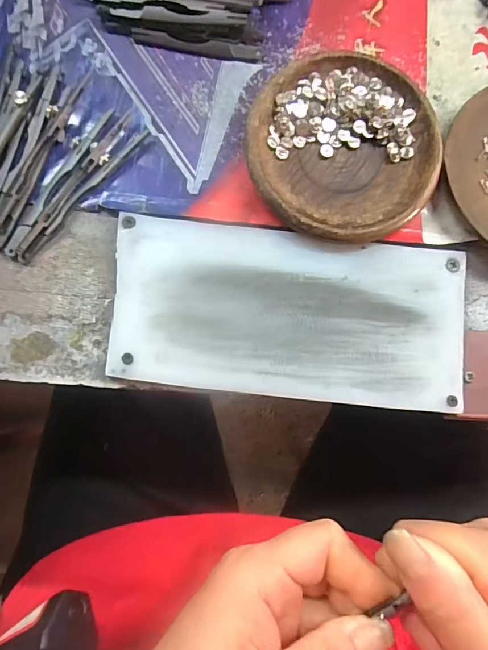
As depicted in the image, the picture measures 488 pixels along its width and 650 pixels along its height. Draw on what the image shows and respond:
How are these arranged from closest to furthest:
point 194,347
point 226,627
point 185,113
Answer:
point 226,627
point 194,347
point 185,113

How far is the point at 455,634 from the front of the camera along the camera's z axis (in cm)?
15.1

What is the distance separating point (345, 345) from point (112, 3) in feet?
0.79

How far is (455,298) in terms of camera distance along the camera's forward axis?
249mm

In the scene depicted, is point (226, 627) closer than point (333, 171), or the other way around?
point (226, 627)

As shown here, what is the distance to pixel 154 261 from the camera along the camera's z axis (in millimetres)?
240

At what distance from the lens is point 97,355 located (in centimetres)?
23.8

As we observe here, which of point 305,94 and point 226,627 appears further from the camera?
point 305,94

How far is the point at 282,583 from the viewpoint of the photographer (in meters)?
0.17

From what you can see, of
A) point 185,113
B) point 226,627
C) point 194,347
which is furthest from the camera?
point 185,113

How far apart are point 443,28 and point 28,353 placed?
1.081 feet

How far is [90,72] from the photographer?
261mm

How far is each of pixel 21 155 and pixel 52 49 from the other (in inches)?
2.86

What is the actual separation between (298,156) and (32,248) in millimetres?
161

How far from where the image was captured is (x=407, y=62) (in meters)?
0.28

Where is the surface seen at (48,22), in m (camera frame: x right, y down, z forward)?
(-0.120, -0.186, 0.264)

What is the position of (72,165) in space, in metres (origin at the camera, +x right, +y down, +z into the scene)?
(-0.098, -0.092, 0.247)

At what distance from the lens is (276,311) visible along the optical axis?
24.0 cm

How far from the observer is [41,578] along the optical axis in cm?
33.2

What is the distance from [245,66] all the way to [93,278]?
16.3 centimetres

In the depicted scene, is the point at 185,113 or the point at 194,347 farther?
the point at 185,113

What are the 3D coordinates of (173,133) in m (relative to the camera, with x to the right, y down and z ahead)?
(-0.043, -0.115, 0.258)

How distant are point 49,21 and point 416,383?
1.009ft
